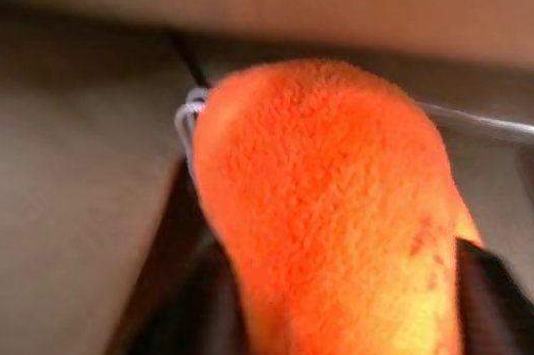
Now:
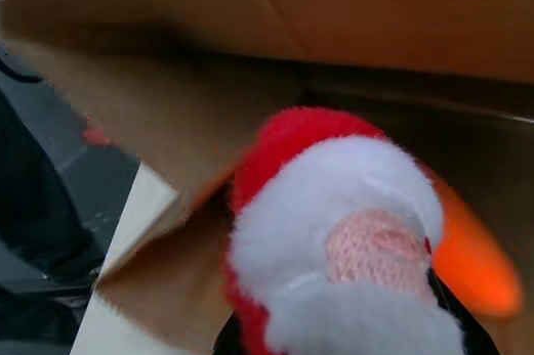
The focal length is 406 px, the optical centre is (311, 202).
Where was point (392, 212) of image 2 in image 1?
moved
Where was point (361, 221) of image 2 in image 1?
moved
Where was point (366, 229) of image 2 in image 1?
moved
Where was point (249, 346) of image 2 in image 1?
on the gripper
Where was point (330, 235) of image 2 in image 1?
moved
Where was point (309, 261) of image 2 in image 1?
moved
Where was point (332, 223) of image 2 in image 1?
moved
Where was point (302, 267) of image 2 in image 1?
moved
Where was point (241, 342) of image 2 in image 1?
on the gripper
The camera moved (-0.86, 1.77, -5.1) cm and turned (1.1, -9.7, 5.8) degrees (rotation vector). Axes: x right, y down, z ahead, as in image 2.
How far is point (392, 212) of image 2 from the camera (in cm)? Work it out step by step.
Same point in image 1: it moved, so can't triangulate
Estimated depth ≈ 6.0 cm
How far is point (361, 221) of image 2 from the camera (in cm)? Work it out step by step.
Same point in image 1: it moved, so can't triangulate
Estimated depth ≈ 5.7 cm
